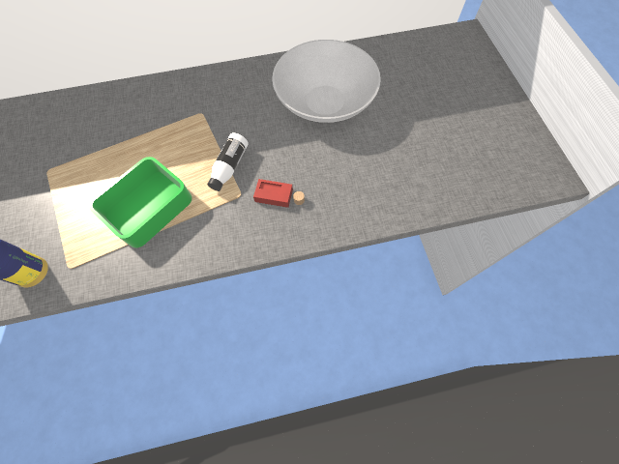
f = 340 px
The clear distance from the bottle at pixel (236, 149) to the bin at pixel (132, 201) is 4 centimetres.
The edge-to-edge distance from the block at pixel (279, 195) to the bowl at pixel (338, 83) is 15 centimetres.
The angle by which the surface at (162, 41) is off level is 90°.
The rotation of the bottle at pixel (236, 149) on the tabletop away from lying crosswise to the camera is 71°.
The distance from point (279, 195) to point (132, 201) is 32 centimetres.
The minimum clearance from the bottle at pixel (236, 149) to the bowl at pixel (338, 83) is 11 centimetres.
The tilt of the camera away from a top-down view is 24°.
